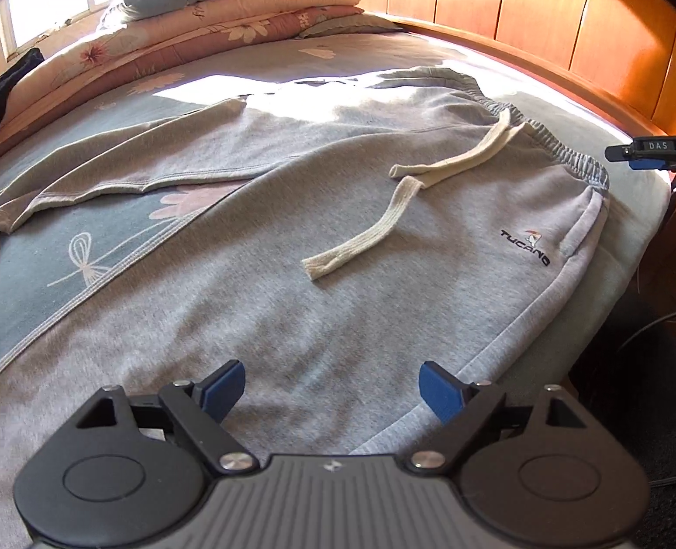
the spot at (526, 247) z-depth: 23.0 cm.
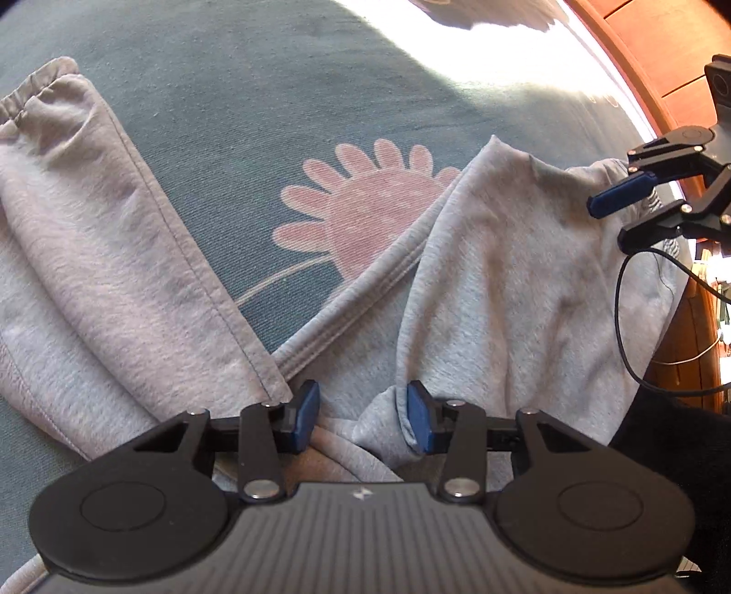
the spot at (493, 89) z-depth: 27.0 cm.
